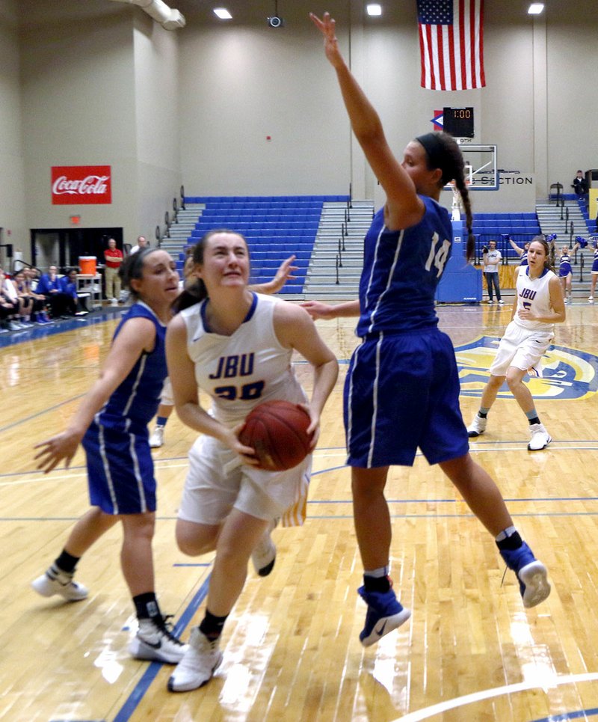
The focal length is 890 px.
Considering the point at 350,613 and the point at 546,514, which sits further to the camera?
the point at 546,514

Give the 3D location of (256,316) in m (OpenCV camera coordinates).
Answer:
(-0.13, -0.14, 2.86)

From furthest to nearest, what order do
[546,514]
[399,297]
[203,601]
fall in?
[546,514], [203,601], [399,297]

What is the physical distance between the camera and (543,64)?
88.4 ft

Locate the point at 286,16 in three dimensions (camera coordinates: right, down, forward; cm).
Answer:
(-37, -1030, 2672)

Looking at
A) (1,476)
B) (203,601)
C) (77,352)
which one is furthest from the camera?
(77,352)

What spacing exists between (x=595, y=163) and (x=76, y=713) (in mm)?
27341

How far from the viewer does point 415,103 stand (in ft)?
86.9

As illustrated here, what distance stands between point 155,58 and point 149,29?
76 cm

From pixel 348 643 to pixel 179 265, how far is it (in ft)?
69.2

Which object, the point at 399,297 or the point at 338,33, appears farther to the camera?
the point at 338,33

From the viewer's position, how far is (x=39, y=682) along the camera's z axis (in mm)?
2857

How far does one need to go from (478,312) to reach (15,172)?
41.1ft

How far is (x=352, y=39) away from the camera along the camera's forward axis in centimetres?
2662

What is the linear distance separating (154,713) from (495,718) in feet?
3.26

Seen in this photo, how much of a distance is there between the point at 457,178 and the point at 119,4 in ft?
72.4

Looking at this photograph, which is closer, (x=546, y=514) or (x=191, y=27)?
(x=546, y=514)

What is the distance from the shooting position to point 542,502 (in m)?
4.90

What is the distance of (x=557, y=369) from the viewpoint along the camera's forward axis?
995cm

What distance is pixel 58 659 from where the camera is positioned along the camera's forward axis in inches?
120

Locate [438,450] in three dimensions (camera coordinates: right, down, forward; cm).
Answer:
(46, 29, 294)

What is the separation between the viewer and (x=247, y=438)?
267 cm

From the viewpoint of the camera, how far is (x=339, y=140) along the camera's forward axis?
87.5ft
